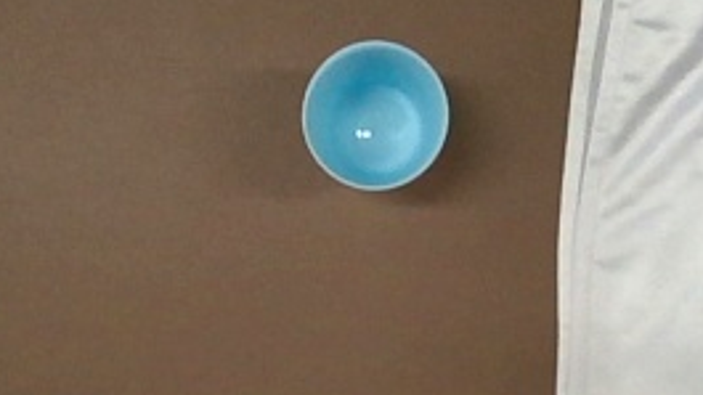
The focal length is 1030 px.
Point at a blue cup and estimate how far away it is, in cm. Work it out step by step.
Location: (375, 112)
Opposite edges: (375, 41), (375, 189)
Apparent size = 189 - 41 = 148 px
Physical size ~ 8.6 cm
Distance = focal length * physical size / apparent size = 1030 * 8.6 / 148 = 59.9 cm
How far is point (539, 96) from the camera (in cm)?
61.6
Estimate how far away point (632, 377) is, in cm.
62.6
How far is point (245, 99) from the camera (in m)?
0.625
